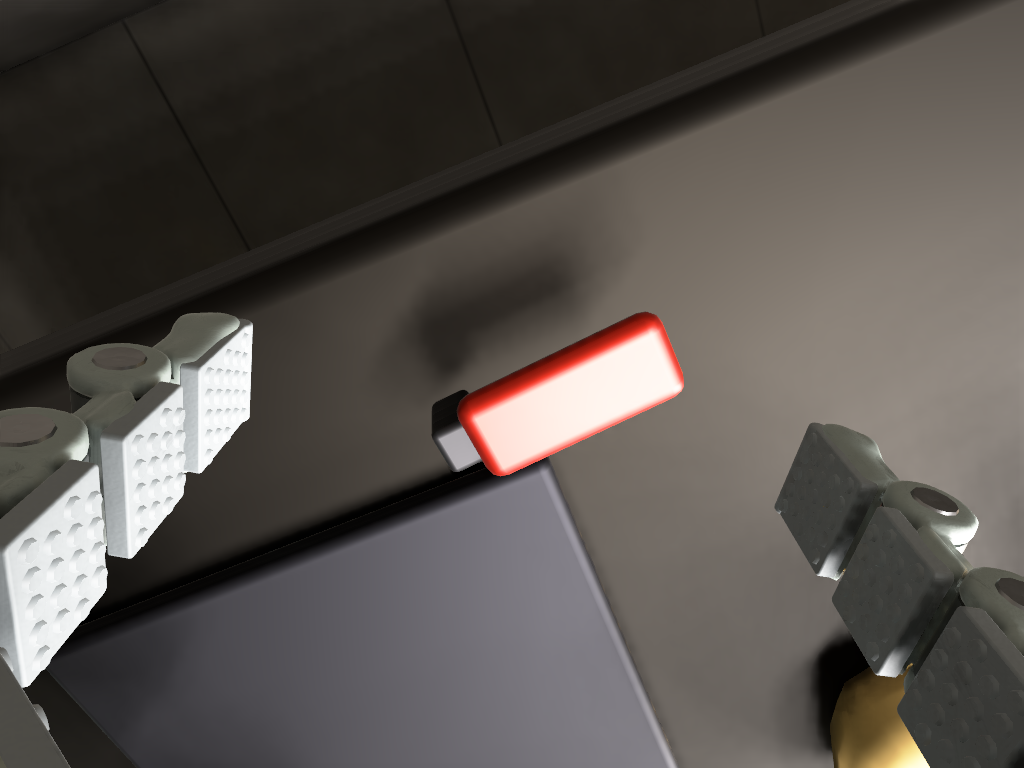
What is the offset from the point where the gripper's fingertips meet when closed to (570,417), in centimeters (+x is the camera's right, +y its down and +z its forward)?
(1.8, 0.5, 10.7)

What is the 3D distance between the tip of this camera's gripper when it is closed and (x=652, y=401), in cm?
11.9

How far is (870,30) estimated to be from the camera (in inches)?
10.93

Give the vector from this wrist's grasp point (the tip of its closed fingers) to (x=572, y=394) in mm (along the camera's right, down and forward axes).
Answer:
(18, -3, 104)

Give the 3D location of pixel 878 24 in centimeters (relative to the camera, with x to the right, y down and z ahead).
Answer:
(14.5, -14.2, 27.8)

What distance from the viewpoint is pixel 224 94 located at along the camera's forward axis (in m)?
0.957

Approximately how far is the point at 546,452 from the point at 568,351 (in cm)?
3.9

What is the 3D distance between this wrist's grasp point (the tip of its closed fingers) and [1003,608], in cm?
8.6

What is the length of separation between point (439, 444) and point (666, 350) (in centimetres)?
9.0

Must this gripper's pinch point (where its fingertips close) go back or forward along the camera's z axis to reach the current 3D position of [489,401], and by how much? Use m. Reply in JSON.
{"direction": "forward", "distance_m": 0.103}

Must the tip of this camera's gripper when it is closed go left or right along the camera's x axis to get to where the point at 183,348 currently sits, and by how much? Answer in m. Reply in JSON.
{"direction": "left", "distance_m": 0.061}

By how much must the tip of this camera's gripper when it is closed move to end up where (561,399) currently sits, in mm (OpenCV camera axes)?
(14, -2, 104)

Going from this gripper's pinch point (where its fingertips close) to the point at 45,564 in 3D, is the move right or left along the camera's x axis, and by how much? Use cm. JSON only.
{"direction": "left", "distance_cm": 5.9}

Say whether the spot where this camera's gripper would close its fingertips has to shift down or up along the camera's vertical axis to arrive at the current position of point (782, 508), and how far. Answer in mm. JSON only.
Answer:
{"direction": "down", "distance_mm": 20}

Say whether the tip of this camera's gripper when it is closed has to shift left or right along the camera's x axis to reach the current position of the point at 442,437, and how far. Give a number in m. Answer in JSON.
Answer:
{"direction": "left", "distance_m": 0.029}

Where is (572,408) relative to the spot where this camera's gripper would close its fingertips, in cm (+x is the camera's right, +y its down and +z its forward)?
(1.8, 0.2, 10.6)

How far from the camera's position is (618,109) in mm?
313

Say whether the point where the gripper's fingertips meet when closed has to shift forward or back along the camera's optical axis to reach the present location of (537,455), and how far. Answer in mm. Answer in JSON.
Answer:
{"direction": "forward", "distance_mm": 113}

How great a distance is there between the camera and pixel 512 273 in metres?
0.297

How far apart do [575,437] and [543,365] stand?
3.1cm
